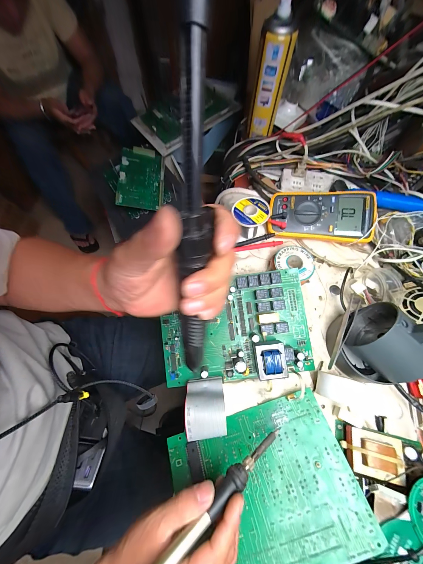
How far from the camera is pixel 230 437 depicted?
0.296 m

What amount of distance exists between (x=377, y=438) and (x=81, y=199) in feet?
4.421

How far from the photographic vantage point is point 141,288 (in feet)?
0.569

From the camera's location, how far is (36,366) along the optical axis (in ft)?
0.958

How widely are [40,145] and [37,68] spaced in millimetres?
243

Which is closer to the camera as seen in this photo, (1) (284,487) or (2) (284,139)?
(1) (284,487)

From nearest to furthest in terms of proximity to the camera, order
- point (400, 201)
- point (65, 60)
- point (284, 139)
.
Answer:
point (400, 201)
point (284, 139)
point (65, 60)

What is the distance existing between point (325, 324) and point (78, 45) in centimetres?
115.8

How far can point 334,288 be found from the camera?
38.5 centimetres

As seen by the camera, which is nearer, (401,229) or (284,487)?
(284,487)

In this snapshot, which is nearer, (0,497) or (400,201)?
(0,497)

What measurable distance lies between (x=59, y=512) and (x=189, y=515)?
0.683 ft

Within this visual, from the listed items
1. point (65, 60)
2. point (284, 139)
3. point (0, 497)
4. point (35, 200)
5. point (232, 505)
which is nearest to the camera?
point (232, 505)

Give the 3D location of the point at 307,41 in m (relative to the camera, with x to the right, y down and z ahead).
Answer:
(0.199, -0.498, 0.446)

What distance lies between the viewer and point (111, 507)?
374 millimetres

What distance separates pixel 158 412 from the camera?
83.7 centimetres

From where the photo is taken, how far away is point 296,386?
327 millimetres

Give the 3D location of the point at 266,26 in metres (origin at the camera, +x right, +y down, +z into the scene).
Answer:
(0.094, -0.436, 0.368)

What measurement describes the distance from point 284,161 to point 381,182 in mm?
197

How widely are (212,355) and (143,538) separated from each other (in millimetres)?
196

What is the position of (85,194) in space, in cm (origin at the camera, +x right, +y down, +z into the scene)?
(-64.5, -45.0, 110.2)

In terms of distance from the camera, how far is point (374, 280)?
0.382 metres

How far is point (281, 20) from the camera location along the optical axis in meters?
0.355
